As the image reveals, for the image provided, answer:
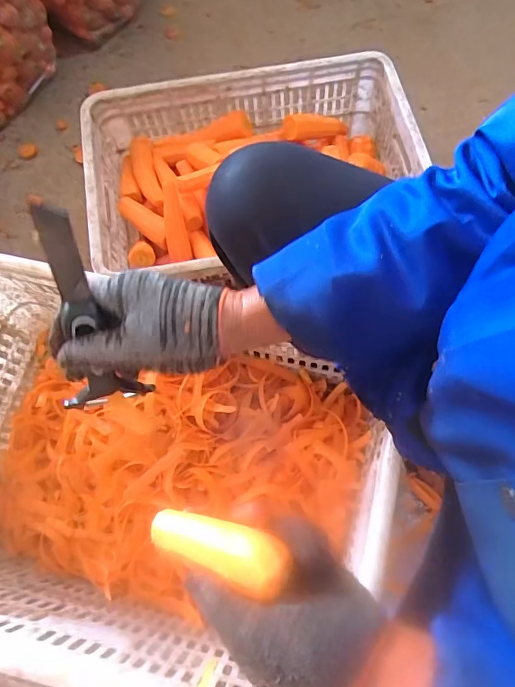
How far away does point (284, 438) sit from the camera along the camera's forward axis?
2.149 ft

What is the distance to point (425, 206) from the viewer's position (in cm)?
30.9

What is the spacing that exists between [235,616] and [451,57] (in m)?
1.32

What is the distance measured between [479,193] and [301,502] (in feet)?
1.58

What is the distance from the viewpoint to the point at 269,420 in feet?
2.15

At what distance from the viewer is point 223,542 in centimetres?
29.9

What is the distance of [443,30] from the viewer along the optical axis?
44.72 inches

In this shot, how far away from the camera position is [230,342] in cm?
33.4

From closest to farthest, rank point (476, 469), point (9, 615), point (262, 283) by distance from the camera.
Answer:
point (476, 469), point (262, 283), point (9, 615)

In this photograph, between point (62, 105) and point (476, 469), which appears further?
point (62, 105)

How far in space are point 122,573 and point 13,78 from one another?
3.653ft

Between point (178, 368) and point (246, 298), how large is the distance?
0.243 feet

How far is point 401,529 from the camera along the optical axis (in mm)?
637

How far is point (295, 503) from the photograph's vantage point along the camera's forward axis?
63.2 cm

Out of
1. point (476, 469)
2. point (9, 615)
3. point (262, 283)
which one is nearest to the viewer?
point (476, 469)

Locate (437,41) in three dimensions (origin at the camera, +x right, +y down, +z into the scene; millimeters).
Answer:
(484, -802, 1126)

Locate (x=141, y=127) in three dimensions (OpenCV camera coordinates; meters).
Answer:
(-0.209, -0.399, 0.834)

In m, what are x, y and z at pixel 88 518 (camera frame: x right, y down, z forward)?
(-0.253, 0.268, 0.705)

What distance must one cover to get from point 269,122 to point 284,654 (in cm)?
85.6

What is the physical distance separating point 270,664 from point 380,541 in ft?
0.74

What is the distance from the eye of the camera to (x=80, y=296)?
33.4 centimetres

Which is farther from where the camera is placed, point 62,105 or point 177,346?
point 62,105
